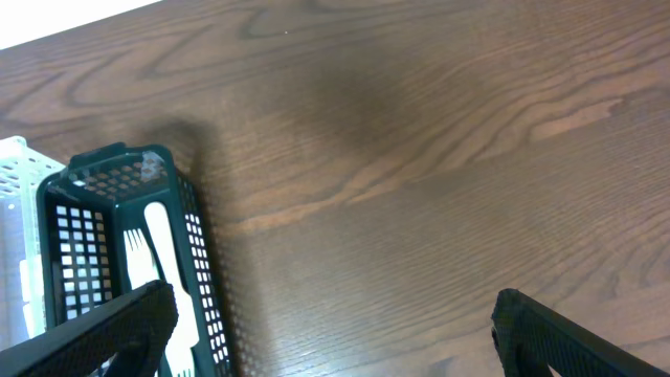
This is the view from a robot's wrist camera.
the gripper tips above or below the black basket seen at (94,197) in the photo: Below.
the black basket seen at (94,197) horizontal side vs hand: Left.
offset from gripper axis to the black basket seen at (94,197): 25 cm left / 9 cm down.
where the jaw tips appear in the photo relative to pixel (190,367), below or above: Above.
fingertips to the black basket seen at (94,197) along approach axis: 24 cm.
